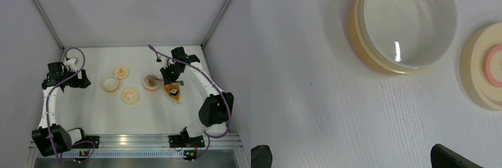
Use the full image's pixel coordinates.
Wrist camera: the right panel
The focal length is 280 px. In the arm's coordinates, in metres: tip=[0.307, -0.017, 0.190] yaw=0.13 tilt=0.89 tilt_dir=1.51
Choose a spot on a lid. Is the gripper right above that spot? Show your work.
Lid: at (501, 65)
Going straight down, the gripper lands at: (314, 133)
Error right in the picture: about 0.239 m
Error up in the picture: about 0.085 m
Picture right, in the arm's axes = (cos(yaw), sin(yaw)) = (cos(0.13), sin(0.13)) = (0.992, 0.130)
Picture up, in the arm's axes = (-sin(yaw), cos(yaw)) = (-0.130, 0.992)
Move = error right * picture right + error up * picture up = 0.239 * (0.992, 0.130) + 0.085 * (-0.130, 0.992) = (0.226, 0.115) m
Goal = tip + move = (0.307, -0.017) + (0.226, 0.115) = (0.533, 0.098) m
Length of the move = sqrt(0.226^2 + 0.115^2) = 0.254 m
Lined up (within 0.02 m)? 0.254 >= 0.02, so no
